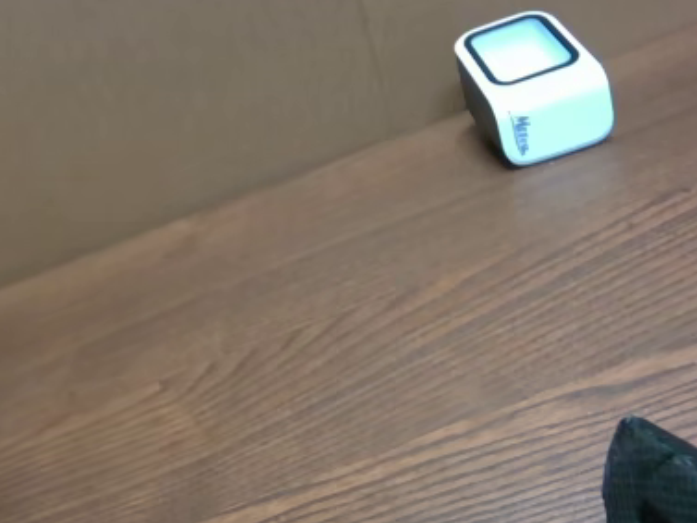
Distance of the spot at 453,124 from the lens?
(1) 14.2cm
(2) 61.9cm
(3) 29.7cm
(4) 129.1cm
2

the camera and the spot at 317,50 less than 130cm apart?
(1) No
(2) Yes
2

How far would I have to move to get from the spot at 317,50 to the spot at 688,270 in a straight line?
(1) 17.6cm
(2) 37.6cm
2

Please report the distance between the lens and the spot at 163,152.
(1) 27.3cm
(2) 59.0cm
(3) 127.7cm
2

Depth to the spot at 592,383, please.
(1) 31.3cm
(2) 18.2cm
1

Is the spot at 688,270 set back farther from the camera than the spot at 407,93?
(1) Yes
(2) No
2

